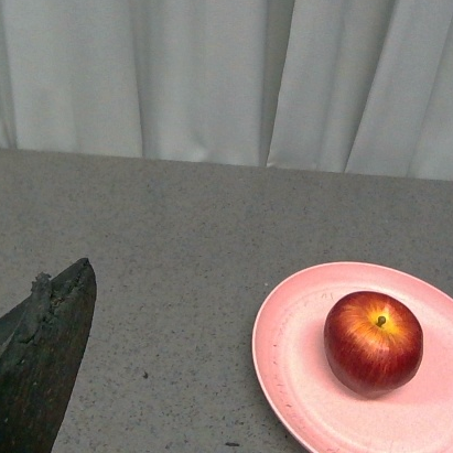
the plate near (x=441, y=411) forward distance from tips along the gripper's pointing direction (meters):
0.149
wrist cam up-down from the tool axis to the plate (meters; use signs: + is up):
-0.277
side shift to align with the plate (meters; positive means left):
-0.166
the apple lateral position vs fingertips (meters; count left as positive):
-0.101
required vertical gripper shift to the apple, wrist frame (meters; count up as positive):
-0.204
